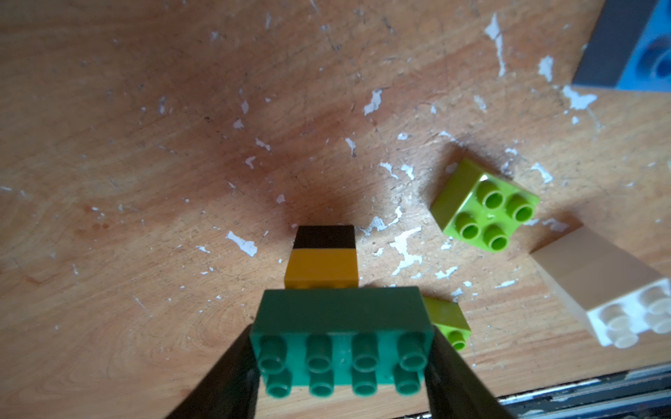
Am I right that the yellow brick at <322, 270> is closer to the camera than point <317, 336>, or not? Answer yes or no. no
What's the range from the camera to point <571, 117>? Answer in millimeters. about 107 millimeters
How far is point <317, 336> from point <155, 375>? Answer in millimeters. about 212 millimeters
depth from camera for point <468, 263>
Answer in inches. about 6 inches
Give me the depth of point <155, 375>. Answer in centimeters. about 20 centimeters
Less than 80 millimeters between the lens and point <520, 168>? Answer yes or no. no
